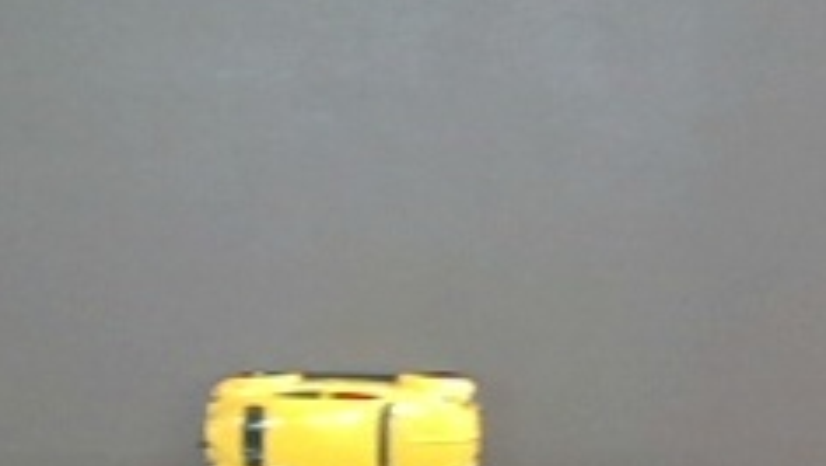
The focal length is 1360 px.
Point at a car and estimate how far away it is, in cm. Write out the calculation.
Position in the image: (341, 439)
Edges: (204, 434), (481, 434)
Size in the image = 481 − 204 = 277 px
Real size ≈ 10.9 cm
Depth = focal length × real size / size in the image = 1360 × 10.9 / 277 = 53.5 cm
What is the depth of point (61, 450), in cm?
54.4
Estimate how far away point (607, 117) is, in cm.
54.3
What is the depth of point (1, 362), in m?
0.540
